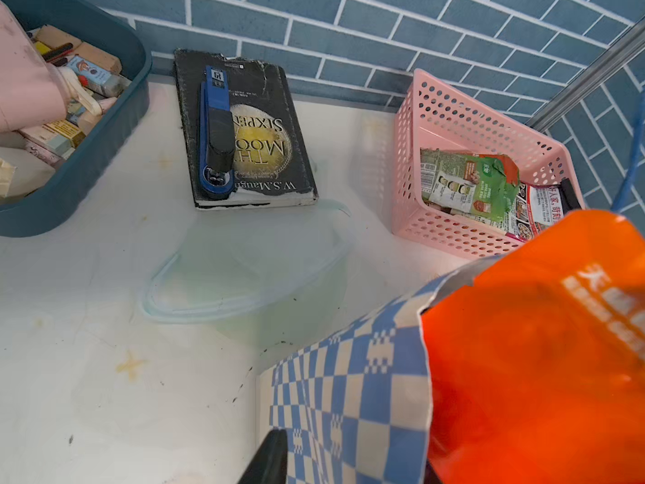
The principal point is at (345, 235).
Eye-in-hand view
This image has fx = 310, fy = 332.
The camera defines the axes x right, y down, z forward. What's the position of the black book relative to it in centimeters? (-8.3, -10.7, 38.5)
Where is the green packet located with respect to the camera? Answer as x, y, z in centimeters, with axes x right, y down, z forward. (19.5, -10.6, 47.4)
